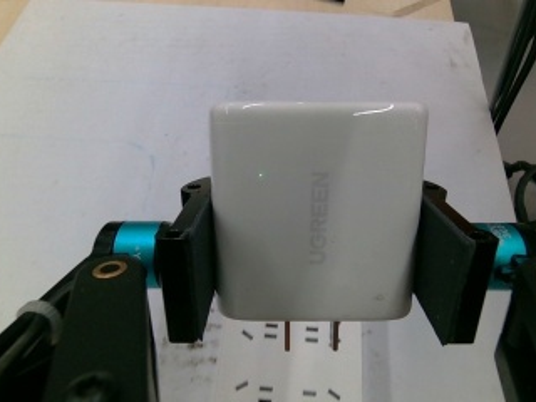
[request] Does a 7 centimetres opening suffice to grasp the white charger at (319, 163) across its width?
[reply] Yes.
